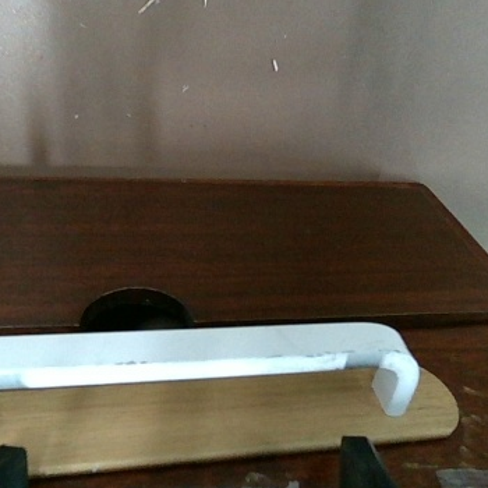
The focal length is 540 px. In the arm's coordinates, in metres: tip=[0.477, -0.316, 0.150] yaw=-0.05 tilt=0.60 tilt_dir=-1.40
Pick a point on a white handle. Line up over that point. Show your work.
White handle: pixel (70, 359)
Going straight down, the gripper lands at: (149, 184)
Gap right in the image ≈ -0.025 m
Gap up in the image ≈ 0.045 m, ignoring height (the point only appears below the landing spot because of the viewpoint)
Image right, in the arm's axes = (cos(yaw), sin(yaw)) = (cos(-0.05), sin(-0.05)) = (0.999, -0.050)
Image up, in the arm's axes = (-sin(yaw), cos(yaw)) = (0.050, 0.999)
Move = gap right · image right + gap up · image up = -0.025 · (0.999, -0.050) + 0.045 · (0.050, 0.999) = (-0.023, 0.046) m
New position = tip + move = (0.477, -0.316) + (-0.023, 0.046) = (0.454, -0.270) m
Distance to move = √((-0.023)² + 0.046²) = 0.051 m
Lined up before moving (within 0.02 m)? 0.051 ≥ 0.02, so no
